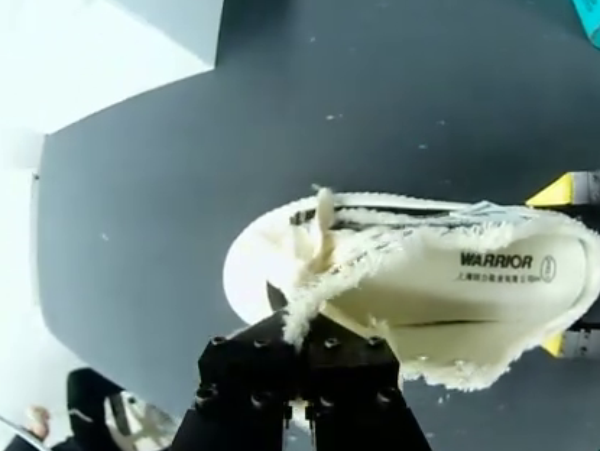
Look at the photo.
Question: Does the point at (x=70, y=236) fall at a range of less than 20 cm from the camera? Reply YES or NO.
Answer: NO

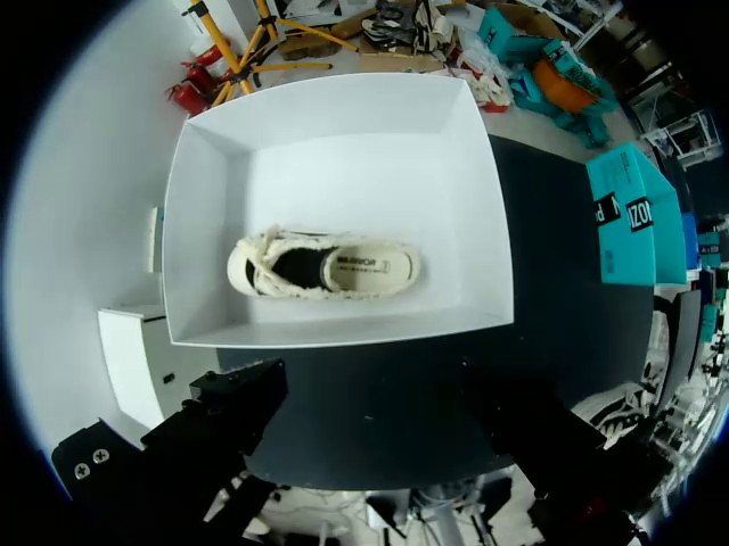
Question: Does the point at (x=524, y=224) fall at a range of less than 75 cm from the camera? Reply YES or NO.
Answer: YES

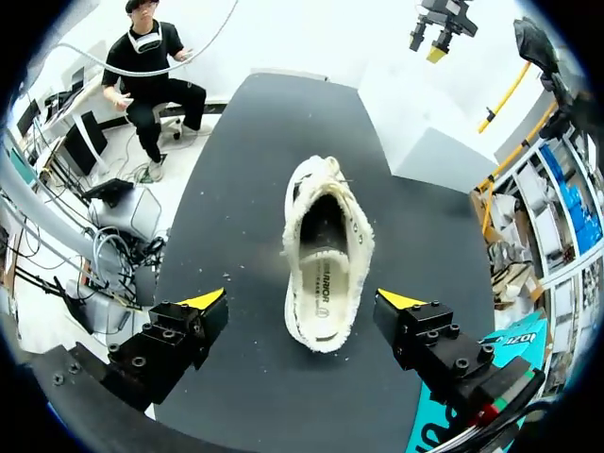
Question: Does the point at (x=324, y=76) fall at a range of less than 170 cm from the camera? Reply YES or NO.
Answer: YES

